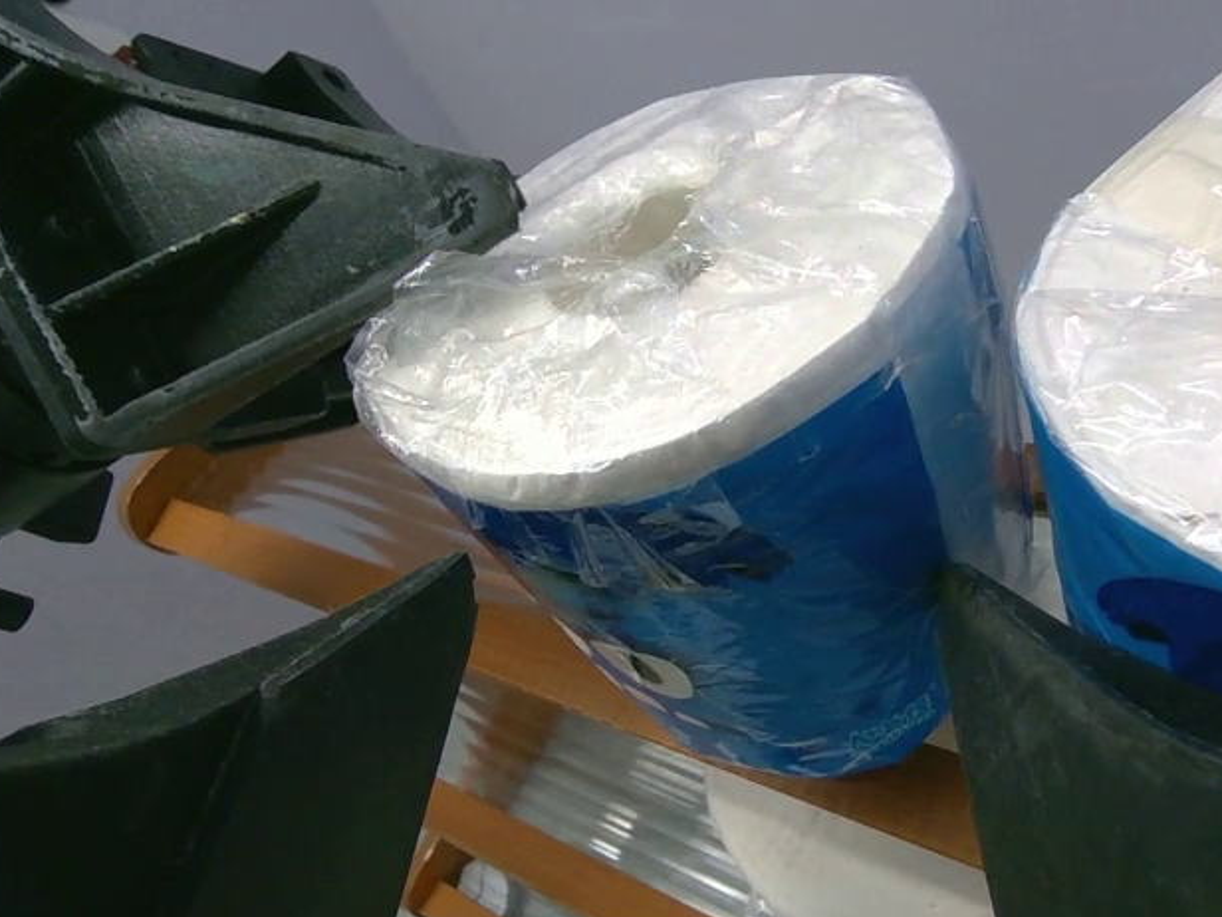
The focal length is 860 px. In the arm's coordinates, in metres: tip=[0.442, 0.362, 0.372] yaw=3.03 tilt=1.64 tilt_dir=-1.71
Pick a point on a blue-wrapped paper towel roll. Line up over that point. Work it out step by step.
Blue-wrapped paper towel roll: pixel (683, 388)
Spot straight below the gripper: (698, 580)
Error right in the image ≈ 0.016 m
Error up in the image ≈ -0.002 m
Image right, in the arm's axes = (cos(yaw), sin(yaw)) = (cos(3.03), sin(3.03)) = (-0.994, 0.111)
Image up, in the arm's axes = (-sin(yaw), cos(yaw)) = (-0.111, -0.994)
Move = error right × image right + error up × image up = 0.016 × (-0.994, 0.111) + (-0.002) × (-0.111, -0.994) = (-0.016, 0.004) m
Goal = tip + move = (0.442, 0.362) + (-0.016, 0.004) = (0.426, 0.366) m
Distance to move = √((-0.016)² + 0.004²) = 0.016 m
Lined up already (within 0.02 m)? 0.016 < 0.02, so yes
